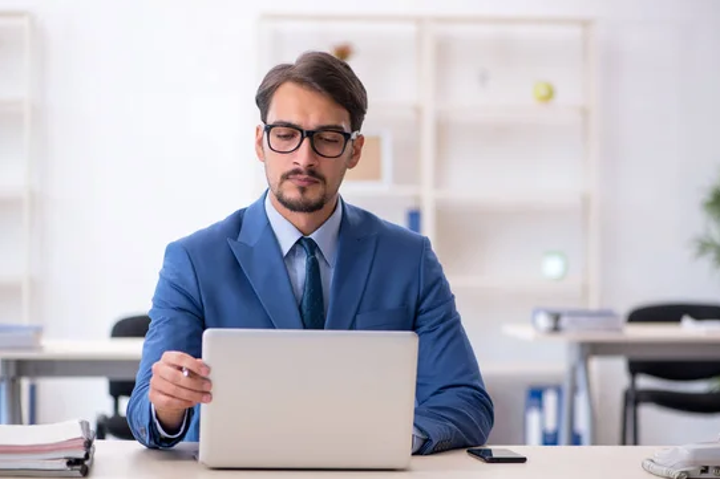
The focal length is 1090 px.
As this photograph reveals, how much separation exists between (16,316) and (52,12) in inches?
62.9

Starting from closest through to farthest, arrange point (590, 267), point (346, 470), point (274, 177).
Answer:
point (346, 470), point (274, 177), point (590, 267)

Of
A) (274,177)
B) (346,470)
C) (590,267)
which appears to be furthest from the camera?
(590,267)

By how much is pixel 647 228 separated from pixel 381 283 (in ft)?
13.3

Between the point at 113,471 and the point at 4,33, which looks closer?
the point at 113,471

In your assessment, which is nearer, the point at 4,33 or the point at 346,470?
the point at 346,470

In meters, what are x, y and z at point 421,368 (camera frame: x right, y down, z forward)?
(0.12, 0.26, 2.19)

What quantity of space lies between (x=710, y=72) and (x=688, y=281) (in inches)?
45.8

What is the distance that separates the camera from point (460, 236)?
5896 mm

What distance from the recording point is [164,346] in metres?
2.06

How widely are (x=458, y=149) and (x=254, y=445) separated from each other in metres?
4.41

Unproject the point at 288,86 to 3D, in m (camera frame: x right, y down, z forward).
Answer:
(-0.14, -0.30, 2.15)

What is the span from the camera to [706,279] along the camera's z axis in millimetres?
6050

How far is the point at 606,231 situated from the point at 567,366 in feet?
4.76

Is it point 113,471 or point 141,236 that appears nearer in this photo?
point 113,471

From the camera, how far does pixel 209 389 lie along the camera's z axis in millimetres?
1590

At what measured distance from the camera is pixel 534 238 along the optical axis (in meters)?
5.95

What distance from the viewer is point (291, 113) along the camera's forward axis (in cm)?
212

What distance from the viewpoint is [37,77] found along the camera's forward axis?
224 inches

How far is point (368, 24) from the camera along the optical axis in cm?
584

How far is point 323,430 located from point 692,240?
4.71m

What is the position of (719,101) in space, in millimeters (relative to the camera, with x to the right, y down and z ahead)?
(1980, -761, 6039)

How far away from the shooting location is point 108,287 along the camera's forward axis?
18.8 ft
